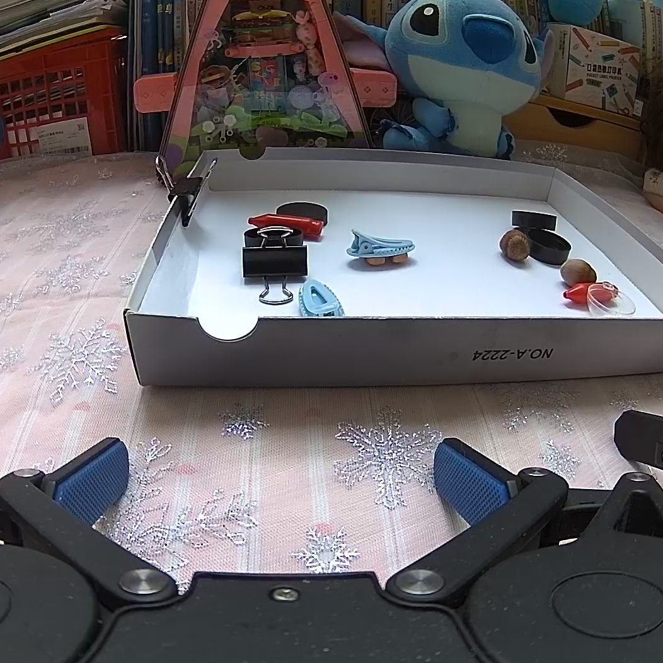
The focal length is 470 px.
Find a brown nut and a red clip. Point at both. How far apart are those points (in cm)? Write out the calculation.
Brown nut: at (516, 246), depth ~ 26.3 cm
Red clip: at (295, 223), depth ~ 27.9 cm
Gap in the image plane ~ 13.7 cm
Depth gap = 27.9 - 26.3 = 1.6 cm
Distance = sqrt(gap in the image plane**2 + depth gap**2) = sqrt(13.7**2 + 1.6**2) = 13.8 cm
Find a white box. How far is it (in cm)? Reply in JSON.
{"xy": [432, 342], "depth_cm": 16.7}
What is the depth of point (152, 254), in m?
0.205
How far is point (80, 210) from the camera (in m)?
0.329
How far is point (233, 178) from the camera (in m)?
0.353
